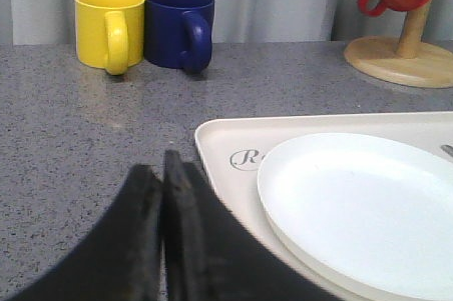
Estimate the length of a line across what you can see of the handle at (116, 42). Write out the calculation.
Physical size ≈ 7.5 cm
Edge pixels: (116, 11), (116, 74)
Size in pixels = 74 - 11 = 63 px
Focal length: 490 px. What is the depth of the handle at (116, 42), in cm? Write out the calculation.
Depth = focal length * physical size / size in pixels = 490 * 7.5 / 63 = 58.3 cm
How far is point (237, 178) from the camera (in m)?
0.424
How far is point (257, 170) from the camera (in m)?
0.436
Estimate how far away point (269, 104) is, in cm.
55.3
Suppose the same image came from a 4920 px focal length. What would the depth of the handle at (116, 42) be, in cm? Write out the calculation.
Depth = focal length * physical size / size in pixels = 4920 * 7.5 / 63 = 585.7 cm
